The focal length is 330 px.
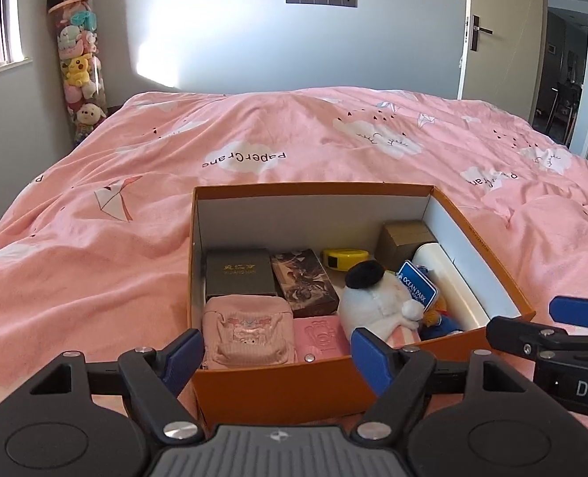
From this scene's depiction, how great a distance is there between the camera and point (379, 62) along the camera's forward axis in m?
1.871

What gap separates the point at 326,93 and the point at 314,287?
1.027 metres

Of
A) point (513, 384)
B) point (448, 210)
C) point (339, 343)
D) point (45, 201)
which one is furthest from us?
point (45, 201)

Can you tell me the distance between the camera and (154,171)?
586 mm

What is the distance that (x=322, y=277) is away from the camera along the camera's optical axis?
1.249 ft

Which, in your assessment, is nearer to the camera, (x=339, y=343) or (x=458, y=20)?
(x=339, y=343)

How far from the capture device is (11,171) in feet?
3.857

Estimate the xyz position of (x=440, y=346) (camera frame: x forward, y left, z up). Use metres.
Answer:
(0.216, -0.109, -0.078)

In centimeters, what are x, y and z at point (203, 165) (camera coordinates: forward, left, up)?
(62.4, 17.8, 14.7)

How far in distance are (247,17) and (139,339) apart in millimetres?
2019

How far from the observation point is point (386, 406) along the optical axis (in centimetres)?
6.7

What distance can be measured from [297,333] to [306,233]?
0.440 ft

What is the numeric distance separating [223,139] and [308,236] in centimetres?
38.1

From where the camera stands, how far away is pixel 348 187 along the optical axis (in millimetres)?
376

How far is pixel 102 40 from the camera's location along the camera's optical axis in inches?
61.63

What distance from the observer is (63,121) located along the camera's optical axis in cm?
159.7

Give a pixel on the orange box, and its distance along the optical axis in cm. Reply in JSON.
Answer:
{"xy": [277, 387], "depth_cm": 20.3}
